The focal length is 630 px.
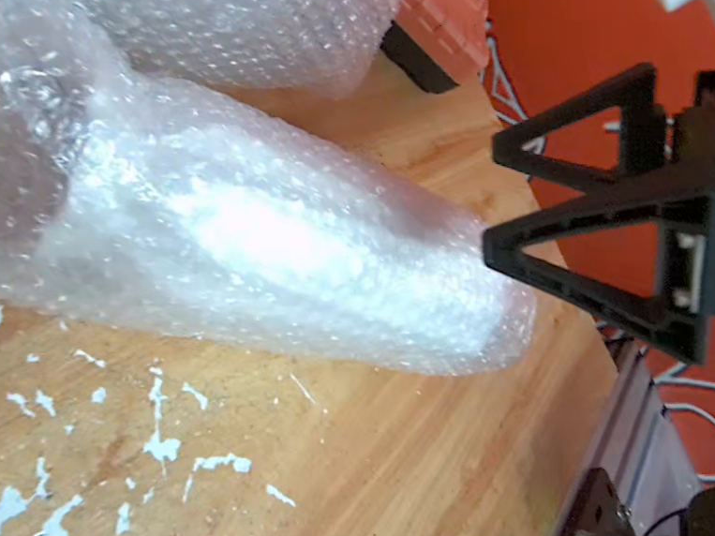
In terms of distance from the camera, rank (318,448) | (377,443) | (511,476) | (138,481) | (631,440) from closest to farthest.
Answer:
(138,481) → (318,448) → (377,443) → (511,476) → (631,440)

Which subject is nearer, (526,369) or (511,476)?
(511,476)

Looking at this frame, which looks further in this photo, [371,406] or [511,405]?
[511,405]

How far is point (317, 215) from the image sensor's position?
9.50 inches

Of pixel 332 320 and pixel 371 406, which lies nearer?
pixel 332 320

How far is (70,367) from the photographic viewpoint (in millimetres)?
234

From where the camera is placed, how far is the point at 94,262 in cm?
19.0

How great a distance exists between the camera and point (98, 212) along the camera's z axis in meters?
0.179

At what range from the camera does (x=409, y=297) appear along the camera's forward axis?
28.0cm

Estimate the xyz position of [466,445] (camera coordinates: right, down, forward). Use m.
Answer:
(0.065, 0.103, 0.425)

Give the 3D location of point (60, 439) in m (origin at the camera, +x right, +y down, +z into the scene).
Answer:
(-0.110, 0.058, 0.224)

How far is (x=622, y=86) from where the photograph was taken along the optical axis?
315 millimetres

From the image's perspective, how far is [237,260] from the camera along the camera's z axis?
0.219 meters

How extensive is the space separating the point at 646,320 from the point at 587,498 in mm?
300

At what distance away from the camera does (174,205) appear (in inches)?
7.74

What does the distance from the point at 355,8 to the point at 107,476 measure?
22.7 cm

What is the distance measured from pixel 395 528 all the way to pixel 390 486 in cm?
1.9

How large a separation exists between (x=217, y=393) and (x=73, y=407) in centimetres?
6.9

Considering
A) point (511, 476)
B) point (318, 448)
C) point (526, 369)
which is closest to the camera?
point (318, 448)

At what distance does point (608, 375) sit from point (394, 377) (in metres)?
0.325

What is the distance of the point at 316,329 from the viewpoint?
0.259 meters

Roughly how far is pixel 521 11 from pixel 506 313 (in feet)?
1.481

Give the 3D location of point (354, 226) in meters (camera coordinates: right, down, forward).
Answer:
(-0.003, -0.017, 0.255)
